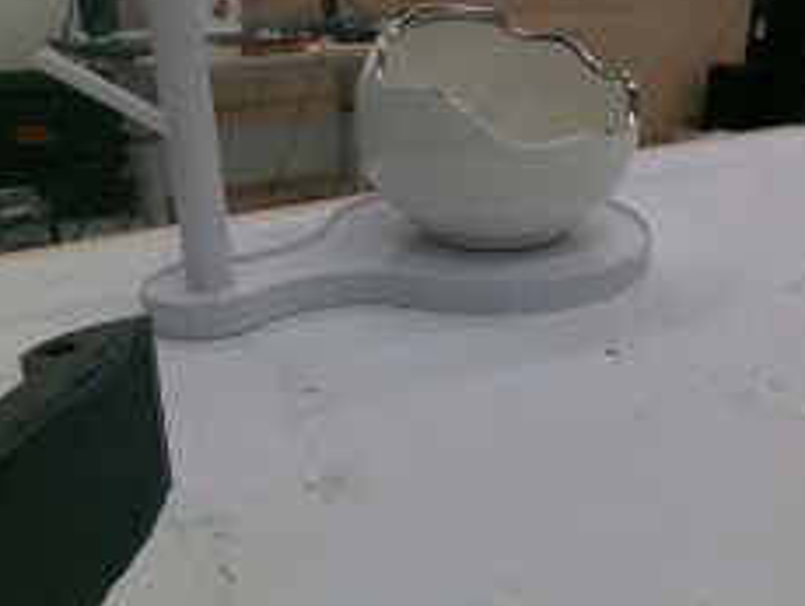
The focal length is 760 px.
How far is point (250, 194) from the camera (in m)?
2.019
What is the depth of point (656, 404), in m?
0.259
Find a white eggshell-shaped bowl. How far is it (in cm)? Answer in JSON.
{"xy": [540, 124], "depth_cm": 40.4}
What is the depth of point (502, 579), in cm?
18.5
